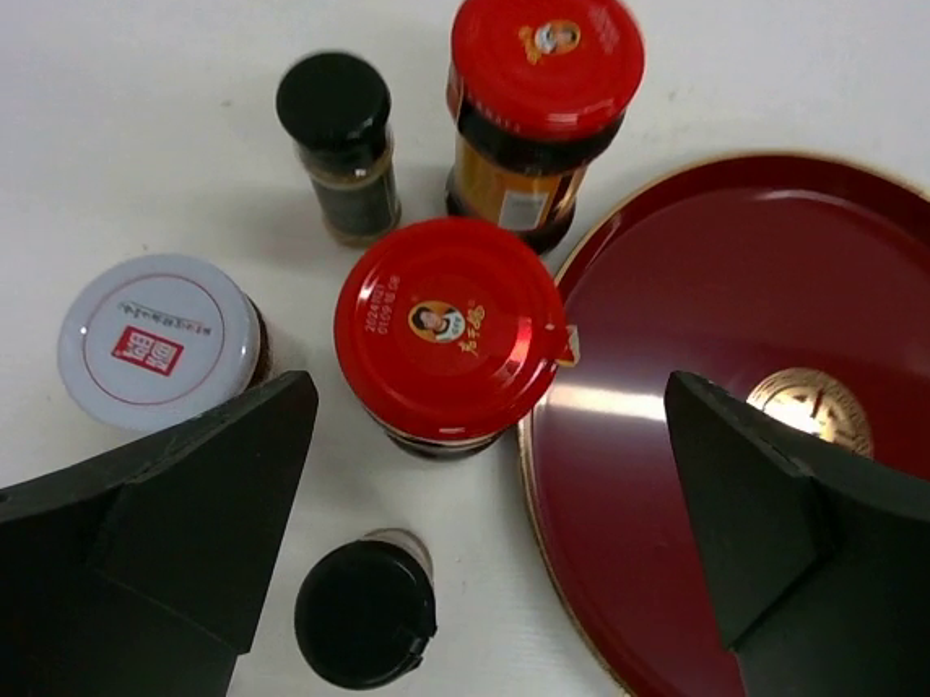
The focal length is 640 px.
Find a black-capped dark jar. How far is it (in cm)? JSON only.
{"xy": [334, 99], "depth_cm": 23.0}
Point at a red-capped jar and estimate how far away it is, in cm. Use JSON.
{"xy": [547, 47], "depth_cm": 21.0}
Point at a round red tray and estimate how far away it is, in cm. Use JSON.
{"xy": [807, 283], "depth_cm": 34.6}
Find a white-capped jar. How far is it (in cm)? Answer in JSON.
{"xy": [165, 340], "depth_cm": 20.9}
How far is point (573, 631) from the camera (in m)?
0.286
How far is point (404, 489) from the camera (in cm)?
29.5
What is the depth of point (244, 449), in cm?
11.3
